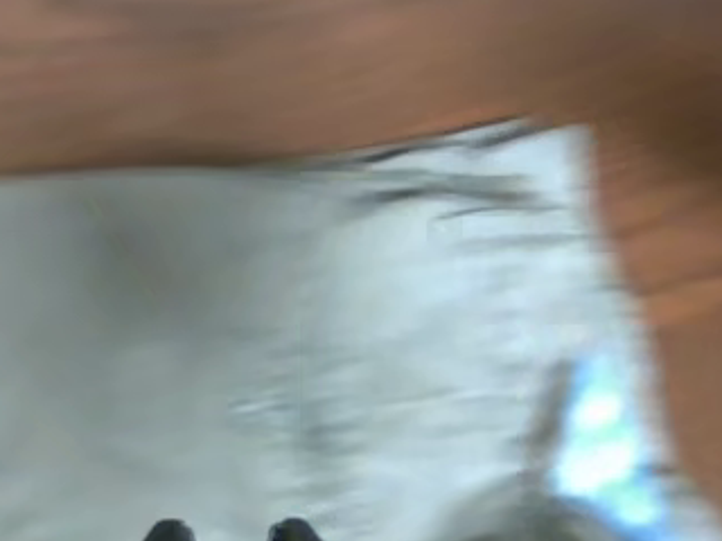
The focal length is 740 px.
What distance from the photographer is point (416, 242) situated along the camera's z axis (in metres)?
0.34

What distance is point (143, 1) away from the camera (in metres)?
0.35

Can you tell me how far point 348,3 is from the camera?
0.38m

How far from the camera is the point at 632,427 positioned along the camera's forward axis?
0.34m

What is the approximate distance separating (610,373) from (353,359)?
0.12 m

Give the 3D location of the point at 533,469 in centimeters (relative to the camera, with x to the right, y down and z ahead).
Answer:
(7.1, 8.4, 32.2)

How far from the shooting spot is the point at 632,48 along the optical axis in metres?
0.41

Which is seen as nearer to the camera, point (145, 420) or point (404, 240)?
point (145, 420)

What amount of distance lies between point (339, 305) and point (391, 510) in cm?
8.8

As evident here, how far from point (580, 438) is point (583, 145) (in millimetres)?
143

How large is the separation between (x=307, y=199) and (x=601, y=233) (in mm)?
140

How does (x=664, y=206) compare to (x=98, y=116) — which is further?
(x=664, y=206)

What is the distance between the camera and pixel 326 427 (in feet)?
1.00

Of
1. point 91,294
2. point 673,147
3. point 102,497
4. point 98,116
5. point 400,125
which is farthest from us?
point 673,147

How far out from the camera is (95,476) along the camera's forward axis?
276 mm

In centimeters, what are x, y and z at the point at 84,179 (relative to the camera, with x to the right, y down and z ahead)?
(-12.4, -4.1, 31.4)

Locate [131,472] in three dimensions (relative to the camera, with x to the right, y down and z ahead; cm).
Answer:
(-9.2, 8.1, 28.0)

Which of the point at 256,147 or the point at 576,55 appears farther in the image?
the point at 576,55

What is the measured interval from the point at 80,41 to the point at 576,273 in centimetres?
25.6

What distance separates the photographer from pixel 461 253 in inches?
13.61

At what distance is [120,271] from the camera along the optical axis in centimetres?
30.5

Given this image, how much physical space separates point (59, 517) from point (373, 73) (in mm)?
249

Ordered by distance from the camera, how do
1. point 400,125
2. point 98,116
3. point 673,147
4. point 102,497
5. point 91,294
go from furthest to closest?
point 673,147, point 400,125, point 98,116, point 91,294, point 102,497
